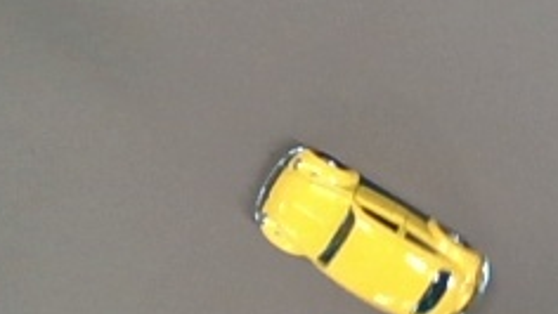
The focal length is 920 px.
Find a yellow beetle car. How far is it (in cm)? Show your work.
Pixel: (322, 213)
Edges: (266, 178), (471, 304)
Size in the image = sqrt((471 - 266)**2 + (304 - 178)**2) = 241 px
Actual size ~ 11.1 cm
Distance = focal length * actual size / size in the image = 920 * 11.1 / 241 = 42.4 cm
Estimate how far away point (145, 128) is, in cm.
43.6
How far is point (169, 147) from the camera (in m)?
0.44
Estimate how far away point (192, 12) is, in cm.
42.2
